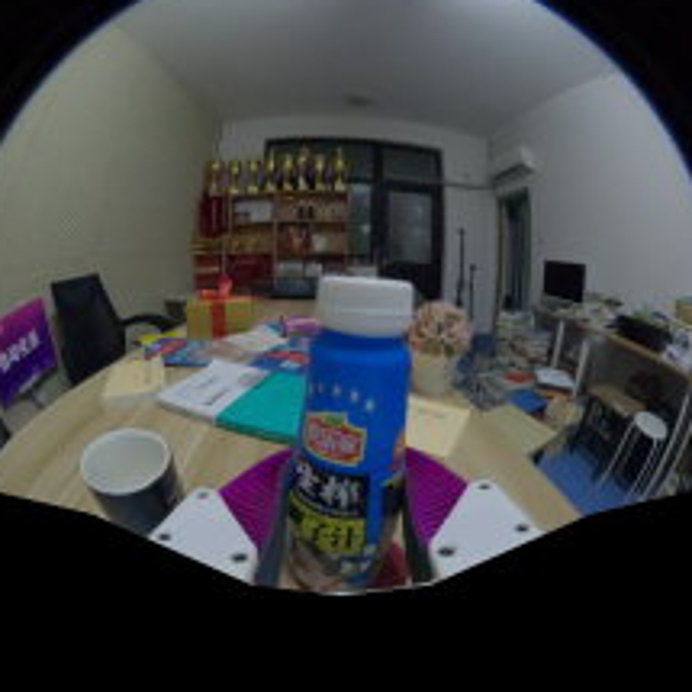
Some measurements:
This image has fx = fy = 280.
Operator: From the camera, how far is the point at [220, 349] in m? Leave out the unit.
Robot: 0.70
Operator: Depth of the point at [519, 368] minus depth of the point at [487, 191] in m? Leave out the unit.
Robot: -1.32
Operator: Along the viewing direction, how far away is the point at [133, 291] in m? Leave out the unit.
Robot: 1.84
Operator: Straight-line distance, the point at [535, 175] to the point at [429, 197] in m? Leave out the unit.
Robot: 1.53
